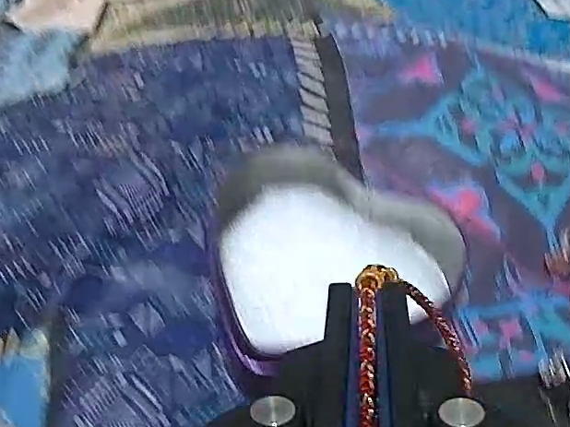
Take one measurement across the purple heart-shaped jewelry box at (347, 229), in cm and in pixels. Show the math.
True span ≈ 9.2 cm
Opposite edges: (217, 269), (433, 204)
Apparent span = √((433 − 217)² + (269 − 204)²) = 226 px
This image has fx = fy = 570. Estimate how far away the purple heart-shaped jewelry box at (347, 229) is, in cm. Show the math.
Depth = focal length × true span / apparent span = 570 × 9.2 / 226 = 23.2 cm
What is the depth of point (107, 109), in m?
0.268
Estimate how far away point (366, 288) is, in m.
0.118
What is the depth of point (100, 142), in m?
0.255
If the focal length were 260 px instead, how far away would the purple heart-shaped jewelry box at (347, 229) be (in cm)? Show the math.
Depth = focal length × true span / apparent span = 260 × 9.2 / 226 = 10.6 cm
